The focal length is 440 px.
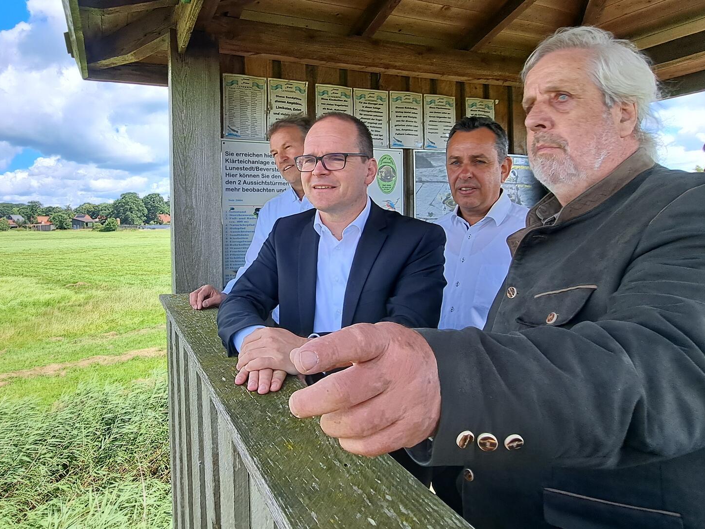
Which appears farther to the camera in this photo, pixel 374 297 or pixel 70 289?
pixel 70 289

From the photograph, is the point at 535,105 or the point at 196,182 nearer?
the point at 535,105

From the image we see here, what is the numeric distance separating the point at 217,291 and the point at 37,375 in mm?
9927

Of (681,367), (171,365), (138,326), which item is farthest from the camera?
(138,326)

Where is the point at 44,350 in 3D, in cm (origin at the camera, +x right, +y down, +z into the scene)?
(-747, 209, 1036)

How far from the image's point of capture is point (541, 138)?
117 cm

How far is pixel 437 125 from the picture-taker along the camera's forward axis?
3.39 metres

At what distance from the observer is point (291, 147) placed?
106 inches

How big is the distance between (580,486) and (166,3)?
2.69m

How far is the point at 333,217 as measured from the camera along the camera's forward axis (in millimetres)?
1753

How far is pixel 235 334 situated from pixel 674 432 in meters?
1.06

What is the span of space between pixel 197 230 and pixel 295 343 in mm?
1673

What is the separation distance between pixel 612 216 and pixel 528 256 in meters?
0.21

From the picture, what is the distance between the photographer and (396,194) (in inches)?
130

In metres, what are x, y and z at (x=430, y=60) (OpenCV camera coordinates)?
(0.55, -1.44, 3.08)

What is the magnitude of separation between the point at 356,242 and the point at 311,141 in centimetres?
46

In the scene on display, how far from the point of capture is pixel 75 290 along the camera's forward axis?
479 inches

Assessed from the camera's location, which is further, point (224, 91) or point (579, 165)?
point (224, 91)

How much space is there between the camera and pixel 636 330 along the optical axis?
498 millimetres

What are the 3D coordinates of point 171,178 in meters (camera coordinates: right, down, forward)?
(-1.06, -0.50, 2.52)

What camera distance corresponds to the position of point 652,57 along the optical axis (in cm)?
312

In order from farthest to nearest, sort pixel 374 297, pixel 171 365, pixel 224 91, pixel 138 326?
pixel 138 326
pixel 224 91
pixel 171 365
pixel 374 297

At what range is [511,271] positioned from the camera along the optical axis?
3.44 feet
